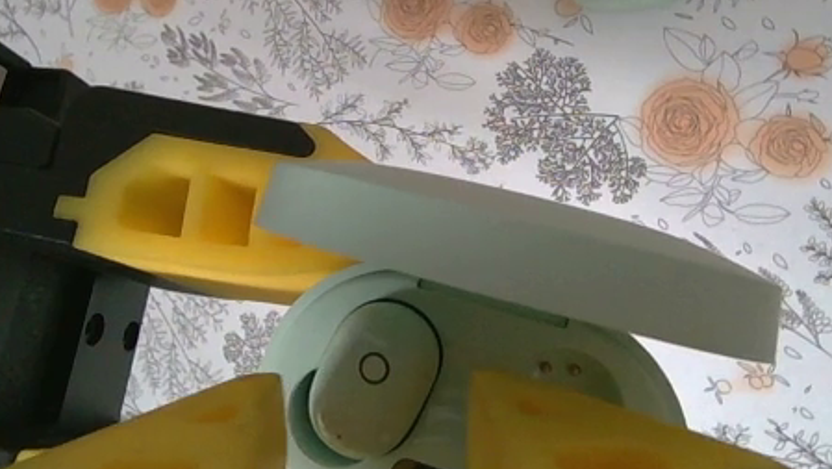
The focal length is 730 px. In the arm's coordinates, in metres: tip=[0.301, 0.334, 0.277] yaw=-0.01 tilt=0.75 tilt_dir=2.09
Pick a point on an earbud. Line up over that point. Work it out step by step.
Earbud: pixel (380, 366)
Going straight down, the gripper lands at: (388, 399)
Offset right in the image ≈ -0.001 m
Offset up in the image ≈ 0.004 m
Image right, in the arm's axes = (cos(yaw), sin(yaw)) = (cos(-0.01), sin(-0.01)) = (1.000, -0.010)
Image up, in the arm's axes = (-sin(yaw), cos(yaw)) = (0.010, 1.000)
Move = offset right × image right + offset up × image up = -0.001 × (1.000, -0.010) + 0.004 × (0.010, 1.000) = (-0.001, 0.004) m
New position = tip + move = (0.301, 0.334) + (-0.001, 0.004) = (0.300, 0.338) m
Distance to move = √((-0.001)² + 0.004²) = 0.004 m
Lined up to begin with (within 0.02 m)? 0.004 < 0.02, so yes
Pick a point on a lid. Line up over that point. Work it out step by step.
Lid: pixel (603, 269)
Going straight down, the gripper lands at: (388, 399)
Offset right in the image ≈ 0.033 m
Offset up in the image ≈ 0.016 m
Image right, in the arm's axes = (cos(yaw), sin(yaw)) = (cos(-0.01), sin(-0.01)) = (1.000, -0.010)
Image up, in the arm's axes = (-sin(yaw), cos(yaw)) = (0.010, 1.000)
Move = offset right × image right + offset up × image up = 0.033 × (1.000, -0.010) + 0.016 × (0.010, 1.000) = (0.033, 0.016) m
New position = tip + move = (0.301, 0.334) + (0.033, 0.016) = (0.334, 0.350) m
Distance to move = √(0.033² + 0.016²) = 0.037 m
Lined up to begin with (within 0.02 m)? 0.037 ≥ 0.02, so no
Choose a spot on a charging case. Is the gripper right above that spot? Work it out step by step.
Charging case: pixel (536, 288)
Going straight down, the gripper lands at: (388, 399)
Offset right in the image ≈ 0.027 m
Offset up in the image ≈ 0.015 m
Image right, in the arm's axes = (cos(yaw), sin(yaw)) = (cos(-0.01), sin(-0.01)) = (1.000, -0.010)
Image up, in the arm's axes = (-sin(yaw), cos(yaw)) = (0.010, 1.000)
Move = offset right × image right + offset up × image up = 0.027 × (1.000, -0.010) + 0.015 × (0.010, 1.000) = (0.027, 0.015) m
New position = tip + move = (0.301, 0.334) + (0.027, 0.015) = (0.328, 0.349) m
Distance to move = √(0.027² + 0.015²) = 0.031 m
Lined up (within 0.02 m)? 0.031 ≥ 0.02, so no
